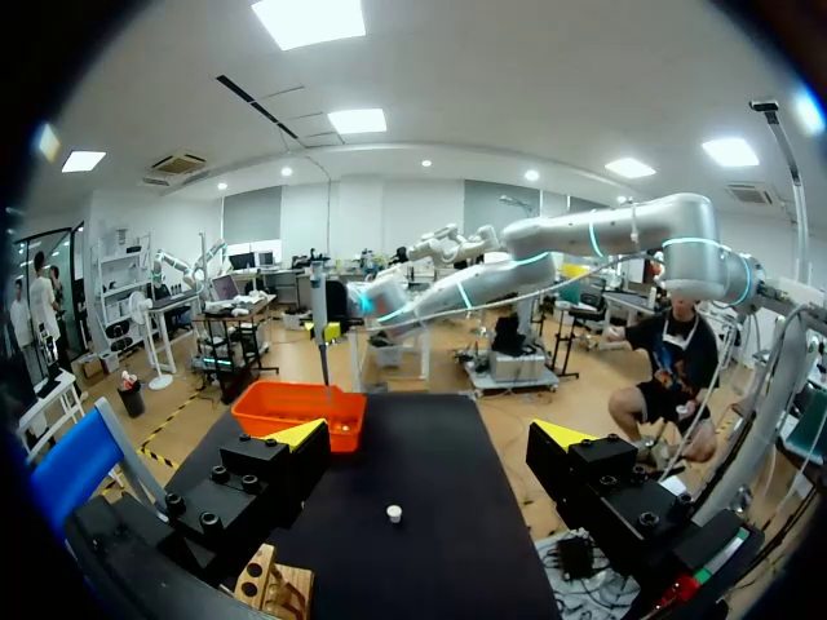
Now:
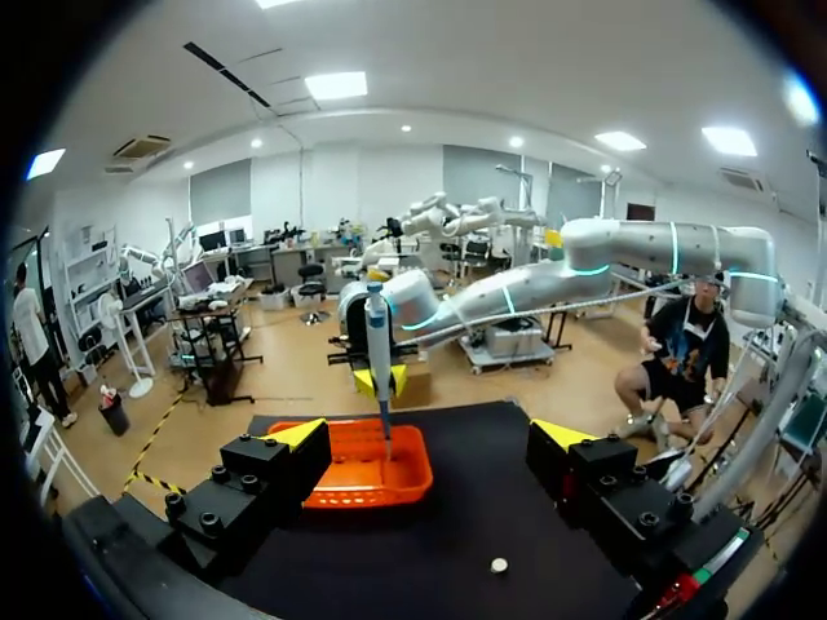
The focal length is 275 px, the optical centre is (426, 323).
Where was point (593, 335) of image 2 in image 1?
[604, 365]
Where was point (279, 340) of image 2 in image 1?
[297, 355]
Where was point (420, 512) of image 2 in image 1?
[350, 460]
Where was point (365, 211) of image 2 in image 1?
[387, 243]
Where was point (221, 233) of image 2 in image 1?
[251, 254]
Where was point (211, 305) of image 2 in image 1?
[233, 312]
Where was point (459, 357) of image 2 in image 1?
[463, 380]
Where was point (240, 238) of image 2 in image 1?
[269, 261]
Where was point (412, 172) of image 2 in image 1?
[434, 206]
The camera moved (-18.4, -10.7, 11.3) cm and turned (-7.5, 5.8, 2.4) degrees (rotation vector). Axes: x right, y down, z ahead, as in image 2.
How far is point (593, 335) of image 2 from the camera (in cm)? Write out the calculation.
In image 1: (604, 365)
Lens distortion: too large to triangulate
Depth ≈ 284.4 cm
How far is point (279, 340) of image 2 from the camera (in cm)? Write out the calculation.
In image 1: (297, 355)
Lens distortion: too large to triangulate
Depth ≈ 253.2 cm
